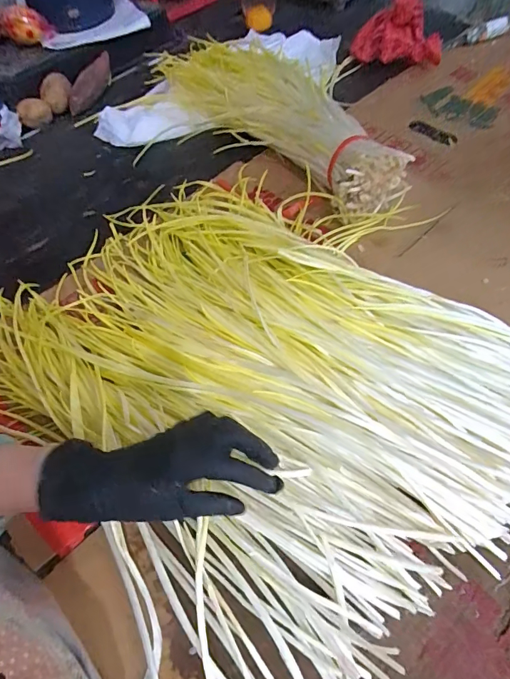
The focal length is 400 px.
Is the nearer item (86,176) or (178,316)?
(178,316)

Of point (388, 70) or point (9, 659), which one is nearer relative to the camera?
point (9, 659)

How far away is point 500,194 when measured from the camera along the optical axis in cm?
56.3

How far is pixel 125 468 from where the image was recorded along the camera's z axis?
29.9 cm

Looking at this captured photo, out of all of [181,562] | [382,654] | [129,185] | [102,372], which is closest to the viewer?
[382,654]

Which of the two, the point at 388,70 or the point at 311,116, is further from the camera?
the point at 388,70

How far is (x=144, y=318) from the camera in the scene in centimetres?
46.3

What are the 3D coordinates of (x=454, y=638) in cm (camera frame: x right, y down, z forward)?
(16.1, 24.2, 29.5)

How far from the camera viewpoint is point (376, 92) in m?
0.697

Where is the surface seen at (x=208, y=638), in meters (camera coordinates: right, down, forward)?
(-0.038, 0.244, 0.306)

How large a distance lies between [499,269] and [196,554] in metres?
0.467

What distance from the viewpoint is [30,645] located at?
0.235 metres

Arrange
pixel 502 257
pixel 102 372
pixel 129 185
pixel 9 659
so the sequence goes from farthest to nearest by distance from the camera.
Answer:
pixel 129 185, pixel 502 257, pixel 102 372, pixel 9 659

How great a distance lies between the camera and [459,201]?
0.551 metres

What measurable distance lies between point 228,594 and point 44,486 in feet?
0.566

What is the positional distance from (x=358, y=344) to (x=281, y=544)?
8.39 inches

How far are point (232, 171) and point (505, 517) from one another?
1.827 feet

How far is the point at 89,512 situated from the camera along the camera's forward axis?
0.288m

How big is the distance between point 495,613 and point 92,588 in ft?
1.123

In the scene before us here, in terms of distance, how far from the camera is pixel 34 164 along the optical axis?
70.1cm

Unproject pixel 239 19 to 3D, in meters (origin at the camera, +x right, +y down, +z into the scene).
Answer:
(-0.030, -0.650, 0.885)

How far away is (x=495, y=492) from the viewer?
12.92 inches

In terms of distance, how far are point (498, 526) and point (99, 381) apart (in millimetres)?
406
